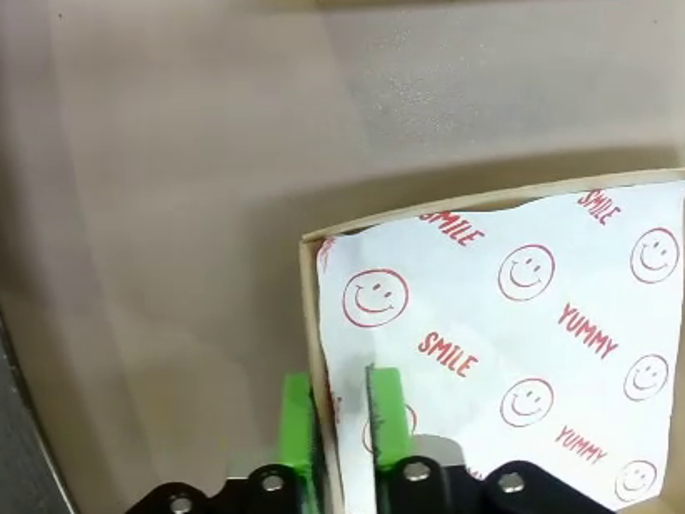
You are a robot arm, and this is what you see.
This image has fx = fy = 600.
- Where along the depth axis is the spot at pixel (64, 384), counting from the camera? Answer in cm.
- 17.0 centimeters
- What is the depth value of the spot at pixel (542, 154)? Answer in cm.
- 16.2 centimeters
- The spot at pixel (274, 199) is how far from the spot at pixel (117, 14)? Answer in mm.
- 65 millimeters
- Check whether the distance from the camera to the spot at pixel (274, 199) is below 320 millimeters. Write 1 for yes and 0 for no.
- 1
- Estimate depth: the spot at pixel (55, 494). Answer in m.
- 0.177 meters
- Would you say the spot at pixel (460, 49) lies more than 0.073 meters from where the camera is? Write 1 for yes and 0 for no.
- 1
